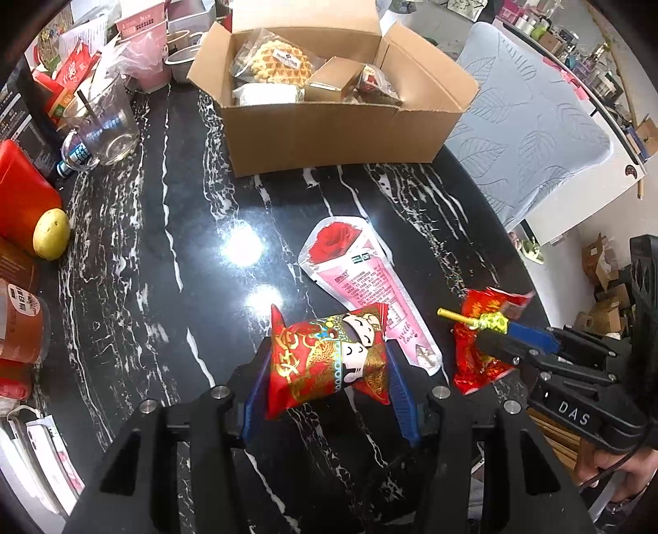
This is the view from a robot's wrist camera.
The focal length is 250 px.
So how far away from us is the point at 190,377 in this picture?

Depth: 164 millimetres.

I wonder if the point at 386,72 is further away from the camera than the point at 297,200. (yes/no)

Yes.

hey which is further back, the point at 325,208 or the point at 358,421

I'd go with the point at 325,208.

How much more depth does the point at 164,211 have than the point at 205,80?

About 74 millimetres further away.

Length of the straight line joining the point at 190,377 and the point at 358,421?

Around 136 millimetres.

